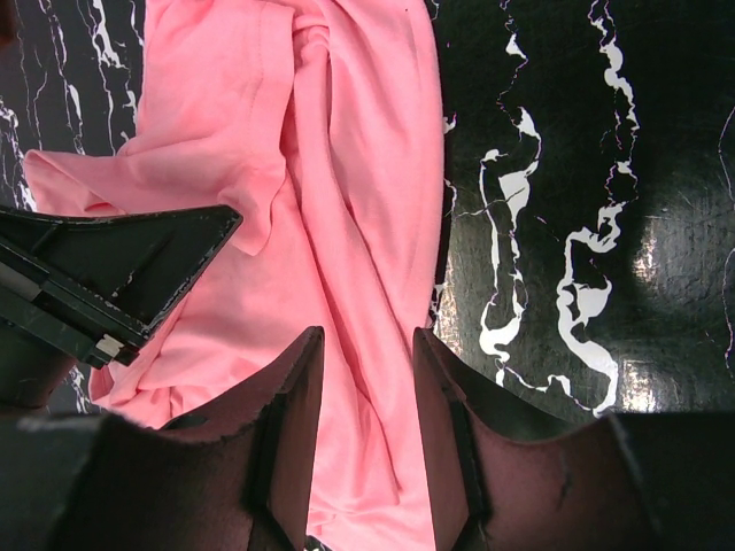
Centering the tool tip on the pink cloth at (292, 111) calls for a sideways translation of 42 mm left.
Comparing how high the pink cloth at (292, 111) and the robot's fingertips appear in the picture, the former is higher.
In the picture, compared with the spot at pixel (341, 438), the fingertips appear higher.
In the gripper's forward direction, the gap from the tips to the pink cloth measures 149 mm.
